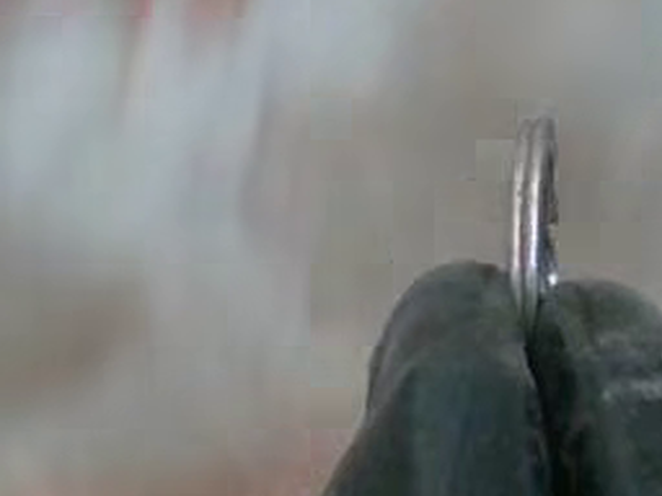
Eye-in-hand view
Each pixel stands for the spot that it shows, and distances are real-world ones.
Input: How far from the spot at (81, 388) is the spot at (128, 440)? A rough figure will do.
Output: Roughly 2 centimetres in a straight line.
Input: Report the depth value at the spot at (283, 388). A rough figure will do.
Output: Depth: 25 centimetres.
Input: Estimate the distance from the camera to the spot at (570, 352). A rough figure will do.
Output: It's 8 centimetres away.
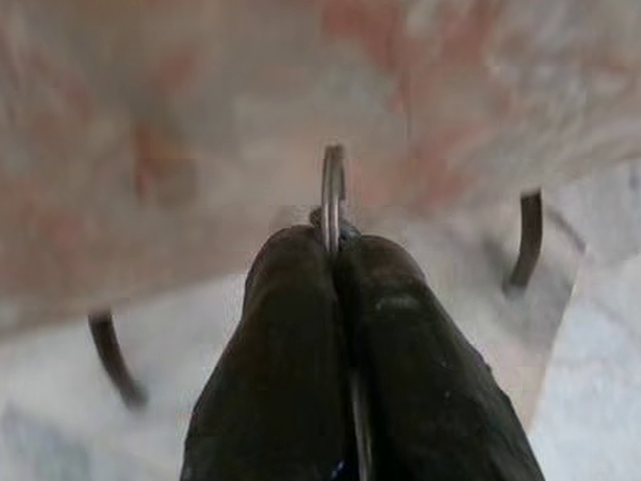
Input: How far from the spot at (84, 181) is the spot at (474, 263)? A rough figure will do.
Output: Roughly 58 centimetres in a straight line.
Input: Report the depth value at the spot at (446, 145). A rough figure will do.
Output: Depth: 34 centimetres.
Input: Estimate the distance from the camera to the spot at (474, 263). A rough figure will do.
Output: It's 74 centimetres away.
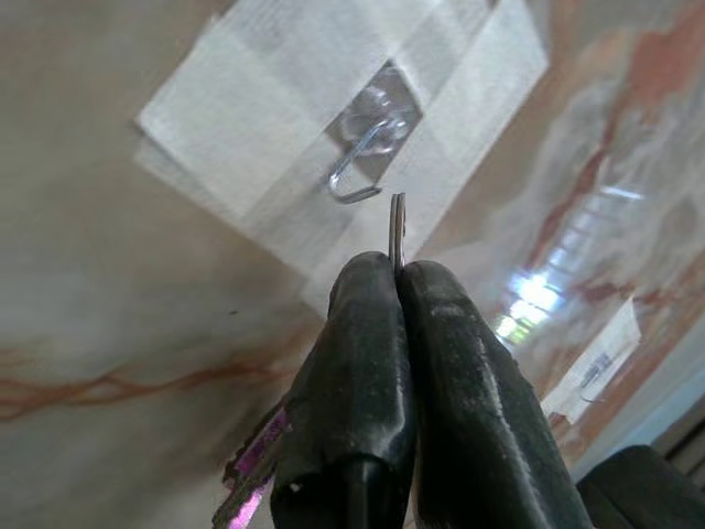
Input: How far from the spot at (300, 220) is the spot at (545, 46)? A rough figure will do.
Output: Roughly 9 centimetres in a straight line.
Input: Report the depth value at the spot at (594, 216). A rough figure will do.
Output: Depth: 20 centimetres.
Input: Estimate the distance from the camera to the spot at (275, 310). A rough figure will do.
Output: It's 12 centimetres away.
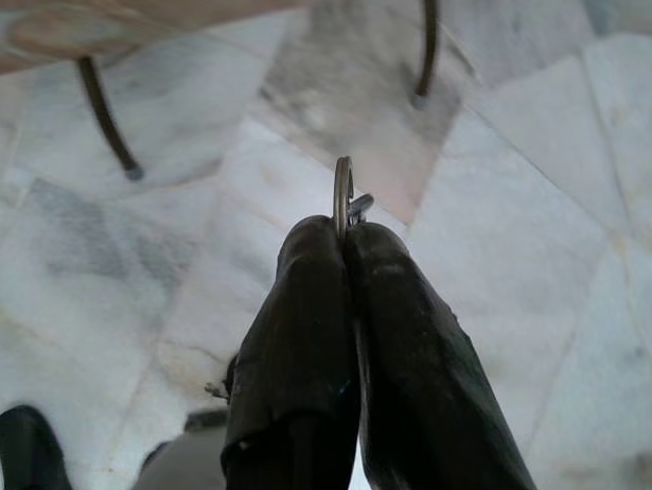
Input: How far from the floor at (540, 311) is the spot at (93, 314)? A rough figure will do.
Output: Roughly 70 centimetres in a straight line.
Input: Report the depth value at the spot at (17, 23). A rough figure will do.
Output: Depth: 37 centimetres.
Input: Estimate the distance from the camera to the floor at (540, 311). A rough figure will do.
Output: It's 70 centimetres away.
